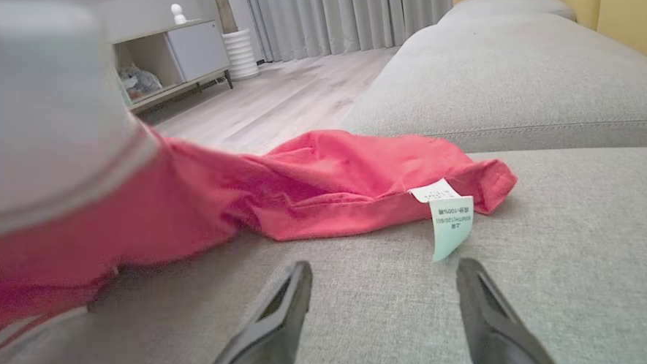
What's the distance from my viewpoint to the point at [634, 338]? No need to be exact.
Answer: Depth: 0.12 metres.
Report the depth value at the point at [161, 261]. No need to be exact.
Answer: I'd say 0.24 metres.
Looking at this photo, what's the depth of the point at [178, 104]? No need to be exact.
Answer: Its depth is about 2.96 metres.
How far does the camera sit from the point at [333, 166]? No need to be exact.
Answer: Roughly 0.27 metres.
